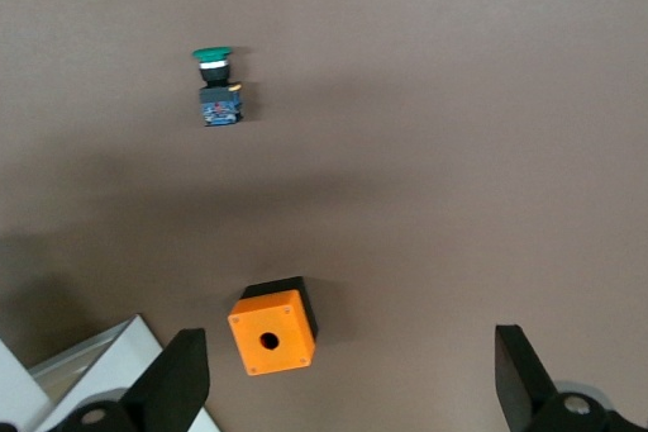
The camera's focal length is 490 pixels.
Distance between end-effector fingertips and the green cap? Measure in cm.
39.7
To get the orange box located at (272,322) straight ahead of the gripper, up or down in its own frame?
down
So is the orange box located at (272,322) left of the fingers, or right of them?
left
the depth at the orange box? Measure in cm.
52.5
